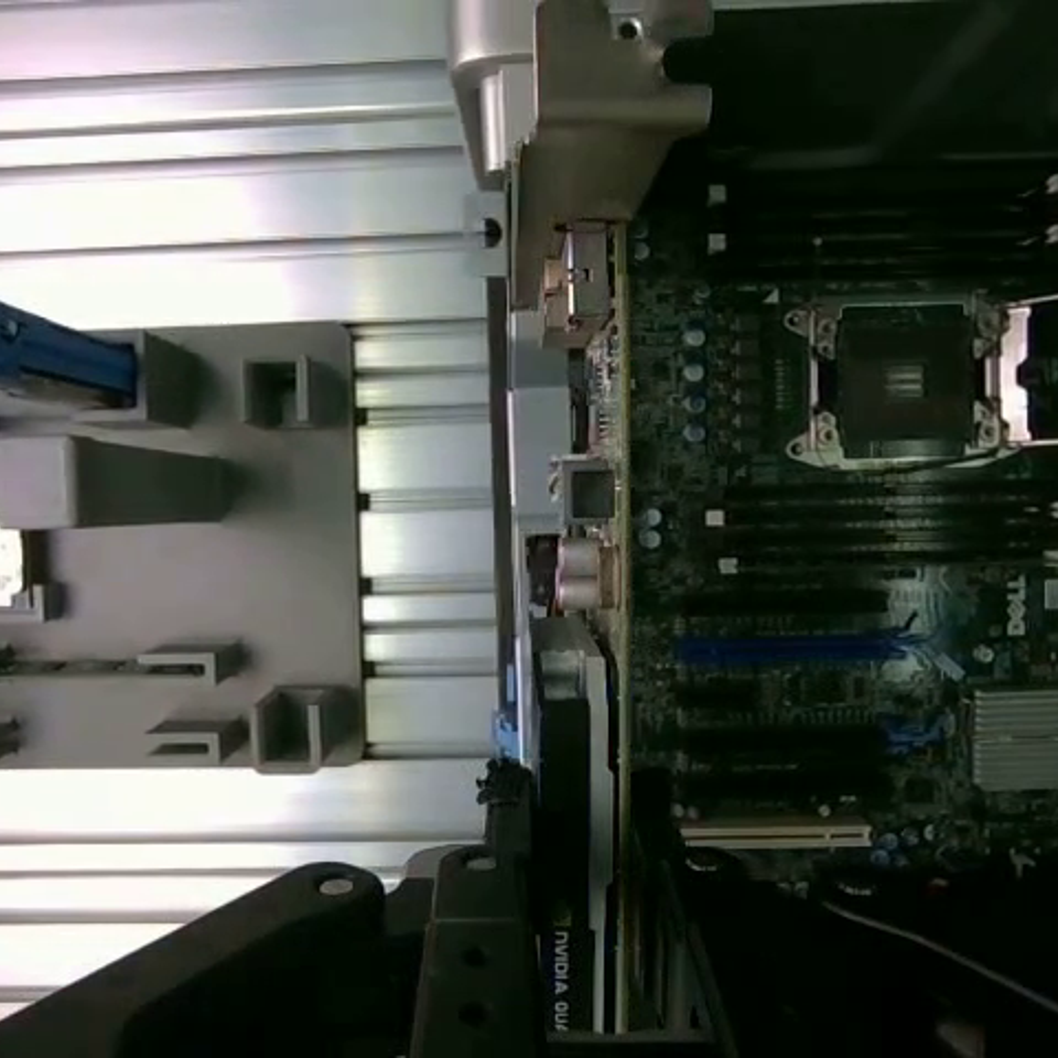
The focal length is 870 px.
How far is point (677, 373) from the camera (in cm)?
38.2
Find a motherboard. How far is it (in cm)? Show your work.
Position in the image: (918, 430)
Edge pixels: (910, 170), (910, 862)
Size in the image = 862 - 170 = 692 px
Real size ≈ 30.6 cm
Distance from the camera = focal length * real size / size in the image = 870 * 30.6 / 692 = 38.5 cm
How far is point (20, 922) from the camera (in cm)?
42.9
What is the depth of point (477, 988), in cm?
7.9
